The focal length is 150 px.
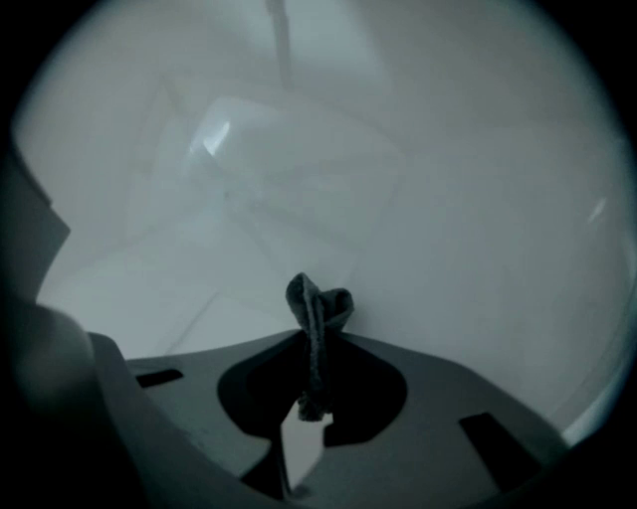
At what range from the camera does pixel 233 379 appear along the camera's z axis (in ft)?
0.150

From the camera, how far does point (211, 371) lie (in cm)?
4.6

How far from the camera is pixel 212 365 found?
50 mm

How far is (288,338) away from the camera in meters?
0.087
